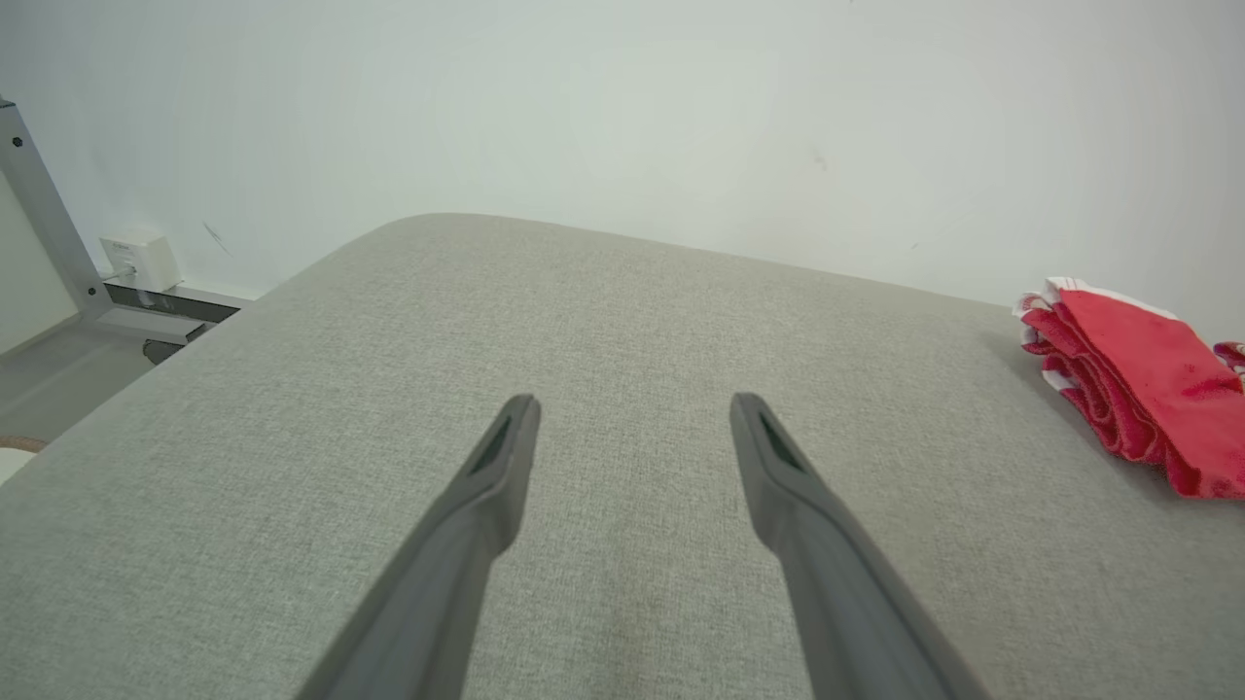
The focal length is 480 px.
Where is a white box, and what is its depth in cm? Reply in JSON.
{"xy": [136, 249], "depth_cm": 77.2}
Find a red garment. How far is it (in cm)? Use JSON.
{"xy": [1130, 366], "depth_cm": 25.9}
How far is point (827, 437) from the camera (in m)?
0.250
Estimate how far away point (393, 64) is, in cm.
59.0
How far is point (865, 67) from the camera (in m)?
0.529
